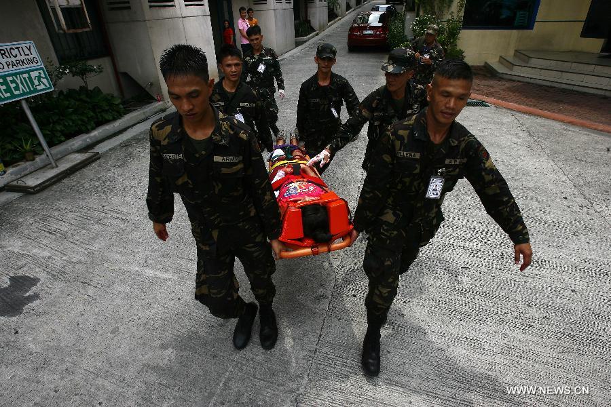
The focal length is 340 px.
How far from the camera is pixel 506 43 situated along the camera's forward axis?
36.8ft

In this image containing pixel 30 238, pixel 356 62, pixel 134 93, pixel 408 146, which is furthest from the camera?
pixel 356 62

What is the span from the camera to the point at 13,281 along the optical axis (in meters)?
3.25

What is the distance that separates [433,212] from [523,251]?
0.56 metres

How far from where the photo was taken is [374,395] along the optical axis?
2291mm

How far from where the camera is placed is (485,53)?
11.6 metres

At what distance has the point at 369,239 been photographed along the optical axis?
234 cm

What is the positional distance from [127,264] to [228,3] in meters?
12.7

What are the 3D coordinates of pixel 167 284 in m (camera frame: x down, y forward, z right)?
(0.76, 3.21, -1.30)

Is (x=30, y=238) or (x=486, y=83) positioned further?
(x=486, y=83)

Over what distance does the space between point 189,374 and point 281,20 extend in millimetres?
15354

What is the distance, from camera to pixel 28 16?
6105mm

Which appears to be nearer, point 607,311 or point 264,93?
point 607,311

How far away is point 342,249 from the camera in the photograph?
12.0 ft

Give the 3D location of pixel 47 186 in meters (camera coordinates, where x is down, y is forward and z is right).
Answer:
(-0.24, 4.87, -3.68)

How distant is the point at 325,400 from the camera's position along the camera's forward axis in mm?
2270

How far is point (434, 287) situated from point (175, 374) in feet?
7.41

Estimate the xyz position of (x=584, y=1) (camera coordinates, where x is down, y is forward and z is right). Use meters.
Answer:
(-5.91, 9.97, 8.12)

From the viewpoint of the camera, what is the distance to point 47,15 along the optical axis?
6.50 meters

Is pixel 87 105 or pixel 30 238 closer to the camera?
pixel 30 238

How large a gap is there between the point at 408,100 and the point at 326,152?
96 cm

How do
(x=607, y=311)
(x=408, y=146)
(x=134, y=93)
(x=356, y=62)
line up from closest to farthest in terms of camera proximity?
(x=408, y=146) < (x=607, y=311) < (x=134, y=93) < (x=356, y=62)

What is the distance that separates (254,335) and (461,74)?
231 cm
